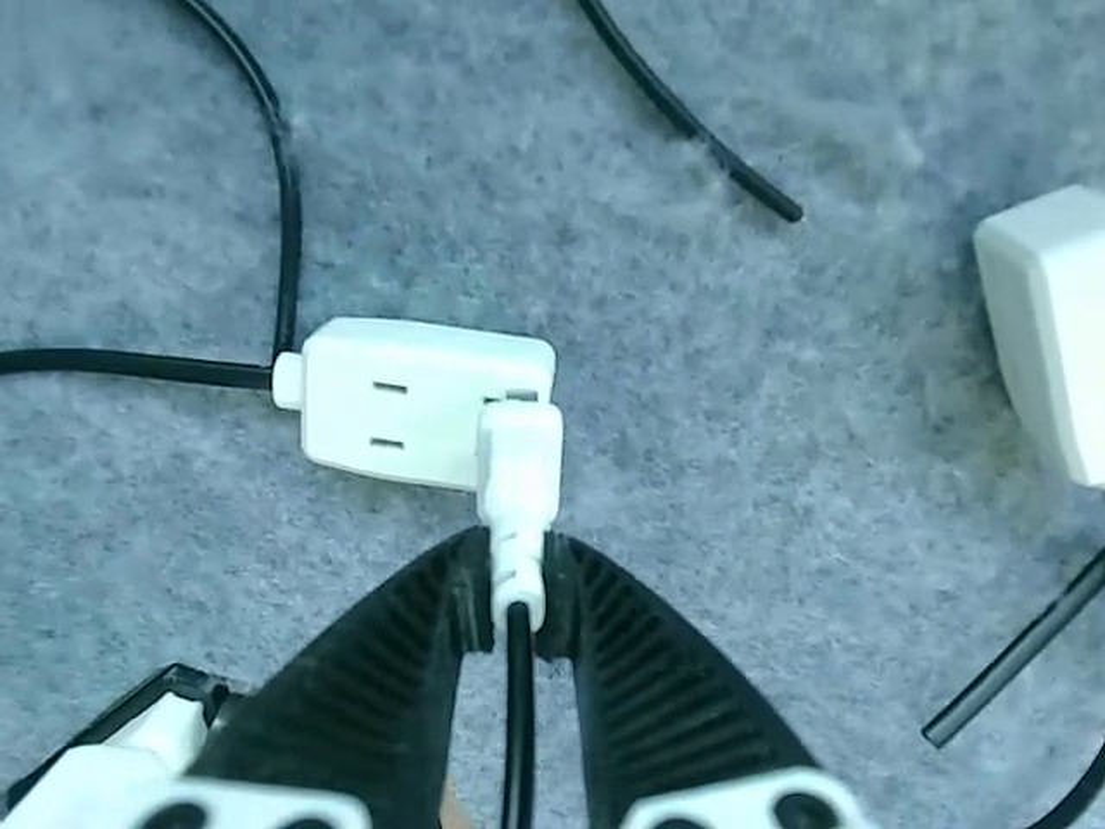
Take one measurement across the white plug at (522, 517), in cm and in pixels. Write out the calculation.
Real span ≈ 1.3 cm
Edges: (480, 517), (555, 517)
Apparent span = 555 − 480 = 75 px
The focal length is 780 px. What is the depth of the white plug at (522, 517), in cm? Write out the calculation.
Distance = focal length × real span ÷ apparent span = 780 × 1.3 ÷ 75 = 13.5 cm
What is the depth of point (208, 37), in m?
0.149
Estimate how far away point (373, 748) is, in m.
0.084
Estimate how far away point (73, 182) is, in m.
0.160
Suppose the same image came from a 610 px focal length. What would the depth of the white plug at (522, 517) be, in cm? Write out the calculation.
Distance = focal length × real span ÷ apparent span = 610 × 1.3 ÷ 75 = 10.6 cm
